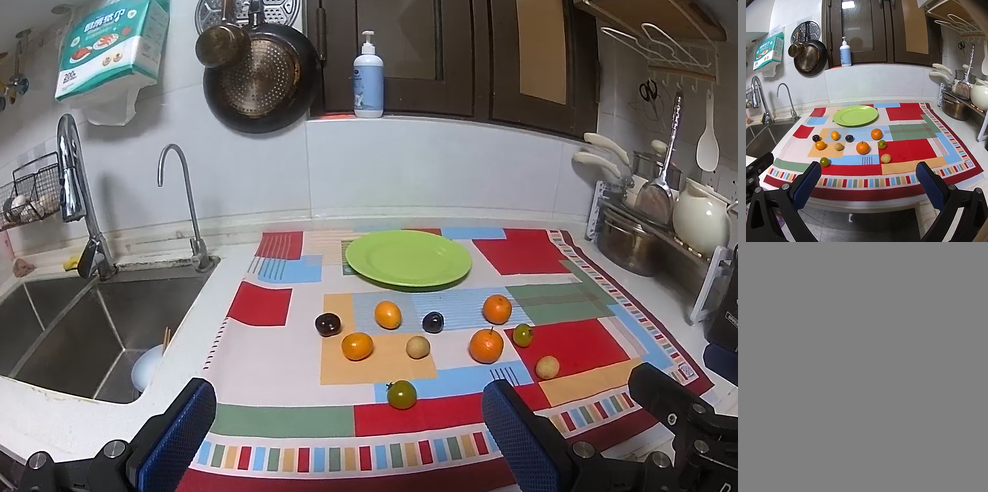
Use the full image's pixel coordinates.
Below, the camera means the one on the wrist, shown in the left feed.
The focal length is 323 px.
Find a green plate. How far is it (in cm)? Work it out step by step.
Location: (408, 259)
Endpoints: (344, 259), (471, 259)
Apparent span = 471 - 344 = 127 px
Physical span ≈ 22.5 cm
Distance = focal length × physical span / apparent span = 323 × 22.5 / 127 = 57.2 cm
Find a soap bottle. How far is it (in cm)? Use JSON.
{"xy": [369, 78], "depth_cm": 52.9}
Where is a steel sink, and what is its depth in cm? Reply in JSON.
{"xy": [75, 322], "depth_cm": 50.9}
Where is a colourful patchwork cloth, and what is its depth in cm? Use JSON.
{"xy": [258, 369], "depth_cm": 35.1}
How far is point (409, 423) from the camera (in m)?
0.287
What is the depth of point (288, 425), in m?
0.286
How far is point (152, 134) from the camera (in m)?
0.546
